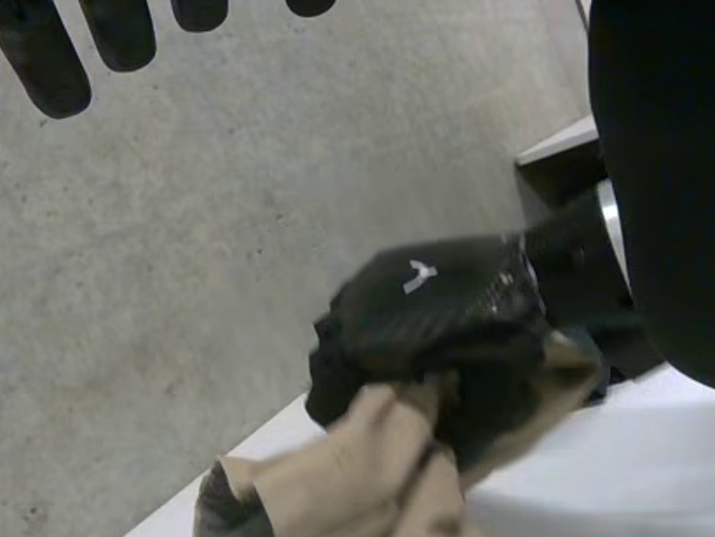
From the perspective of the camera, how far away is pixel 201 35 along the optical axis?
0.976 metres

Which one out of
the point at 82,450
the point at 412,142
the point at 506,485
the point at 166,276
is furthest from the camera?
the point at 412,142

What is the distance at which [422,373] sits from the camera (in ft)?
1.044

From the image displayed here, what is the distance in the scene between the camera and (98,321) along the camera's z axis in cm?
74.8

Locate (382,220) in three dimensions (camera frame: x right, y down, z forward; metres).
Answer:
(0.044, -0.087, 1.239)

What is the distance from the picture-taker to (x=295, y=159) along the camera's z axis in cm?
108.4

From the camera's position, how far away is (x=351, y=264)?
3.724 feet

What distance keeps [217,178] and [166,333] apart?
9.46 inches

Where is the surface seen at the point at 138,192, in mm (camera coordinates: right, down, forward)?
(-270, -93, 829)

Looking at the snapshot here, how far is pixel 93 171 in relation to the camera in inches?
30.88

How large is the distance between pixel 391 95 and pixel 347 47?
14.0 centimetres

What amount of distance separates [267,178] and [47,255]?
38.2 cm

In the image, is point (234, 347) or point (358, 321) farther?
point (234, 347)

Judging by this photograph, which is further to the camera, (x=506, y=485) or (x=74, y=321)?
(x=74, y=321)

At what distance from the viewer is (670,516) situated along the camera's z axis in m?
0.411

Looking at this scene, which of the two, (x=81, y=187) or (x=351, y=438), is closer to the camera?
(x=351, y=438)

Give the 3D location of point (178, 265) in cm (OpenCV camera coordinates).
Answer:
(-22.6, -0.3, 85.4)

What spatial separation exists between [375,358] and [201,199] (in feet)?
2.110

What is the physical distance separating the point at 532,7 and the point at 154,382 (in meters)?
1.889

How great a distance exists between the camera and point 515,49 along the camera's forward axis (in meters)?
1.980

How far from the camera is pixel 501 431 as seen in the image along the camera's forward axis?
32.9 centimetres

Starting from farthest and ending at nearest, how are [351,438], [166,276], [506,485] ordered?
[166,276] → [506,485] → [351,438]

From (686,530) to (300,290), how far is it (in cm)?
69.4
